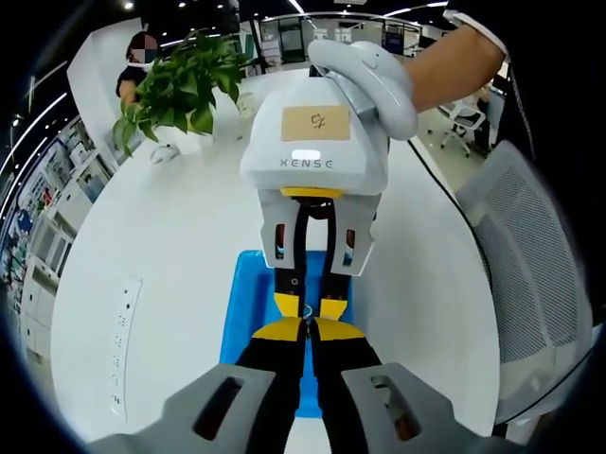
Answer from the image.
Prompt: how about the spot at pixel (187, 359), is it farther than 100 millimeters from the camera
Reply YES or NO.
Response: YES

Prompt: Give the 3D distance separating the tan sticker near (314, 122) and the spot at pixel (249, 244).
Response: Straight line: 24.4 centimeters.

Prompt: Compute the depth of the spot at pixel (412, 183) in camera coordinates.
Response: Depth: 33.2 centimeters.

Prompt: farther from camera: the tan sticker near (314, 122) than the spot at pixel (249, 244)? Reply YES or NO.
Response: NO

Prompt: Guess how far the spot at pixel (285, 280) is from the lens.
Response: Its depth is about 15.2 centimeters.

